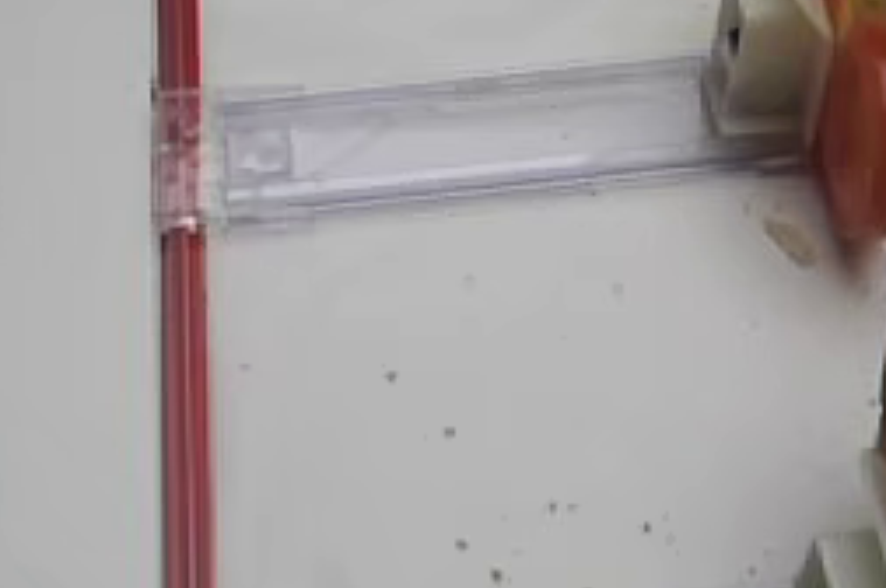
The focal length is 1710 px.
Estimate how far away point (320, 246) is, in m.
0.39
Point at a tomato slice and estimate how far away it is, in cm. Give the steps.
Pixel: (870, 99)
Edge pixels: (858, 240), (875, 20)
Size in the image = √((875 - 858)² + (240 - 20)²) = 221 px
Real size ≈ 4.6 cm
Depth = focal length × real size / size in the image = 1710 × 4.6 / 221 = 35.6 cm
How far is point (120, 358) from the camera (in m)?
0.38
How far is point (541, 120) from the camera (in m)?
0.41
